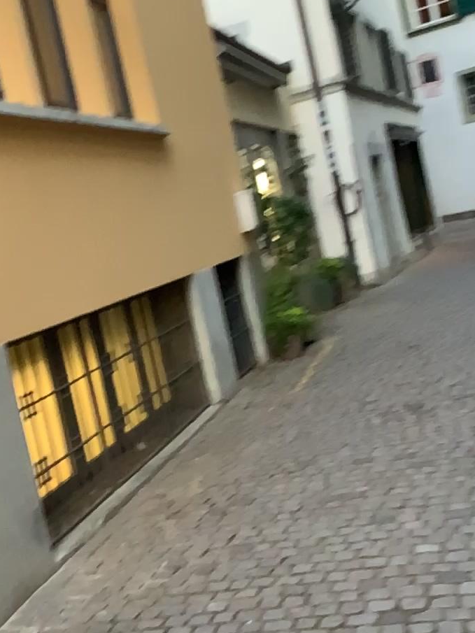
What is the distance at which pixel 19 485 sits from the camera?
482cm

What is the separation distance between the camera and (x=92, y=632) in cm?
403

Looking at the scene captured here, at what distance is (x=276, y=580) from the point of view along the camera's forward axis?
4225 mm

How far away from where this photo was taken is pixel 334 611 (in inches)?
150
